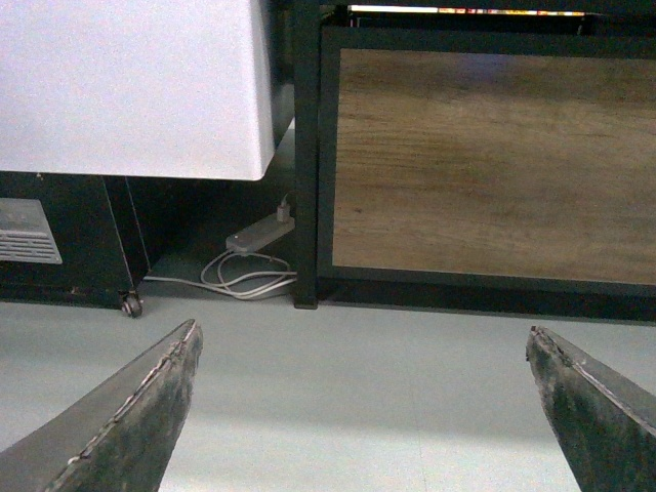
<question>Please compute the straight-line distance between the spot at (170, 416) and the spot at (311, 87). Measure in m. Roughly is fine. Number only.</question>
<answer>0.64</answer>
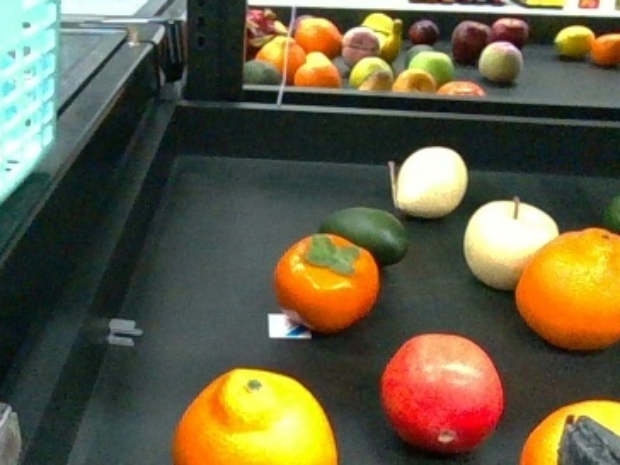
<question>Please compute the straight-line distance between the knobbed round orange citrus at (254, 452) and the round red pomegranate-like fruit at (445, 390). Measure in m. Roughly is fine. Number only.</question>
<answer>0.15</answer>
